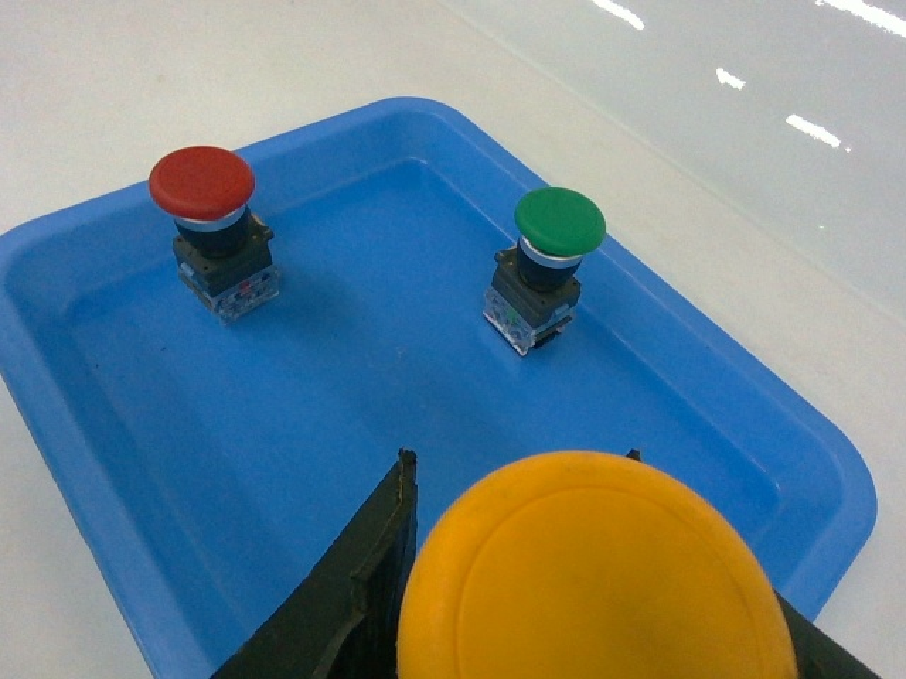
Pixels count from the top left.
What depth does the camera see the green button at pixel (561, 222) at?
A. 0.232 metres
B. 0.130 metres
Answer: A
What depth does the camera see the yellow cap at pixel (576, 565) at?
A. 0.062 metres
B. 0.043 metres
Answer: A
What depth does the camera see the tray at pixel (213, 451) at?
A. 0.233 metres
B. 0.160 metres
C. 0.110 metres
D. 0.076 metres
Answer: A
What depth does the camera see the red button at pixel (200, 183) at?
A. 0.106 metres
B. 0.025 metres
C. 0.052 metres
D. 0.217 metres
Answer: D
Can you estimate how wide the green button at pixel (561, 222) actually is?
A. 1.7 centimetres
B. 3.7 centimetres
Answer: B
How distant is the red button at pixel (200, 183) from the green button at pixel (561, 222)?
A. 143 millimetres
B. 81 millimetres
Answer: A
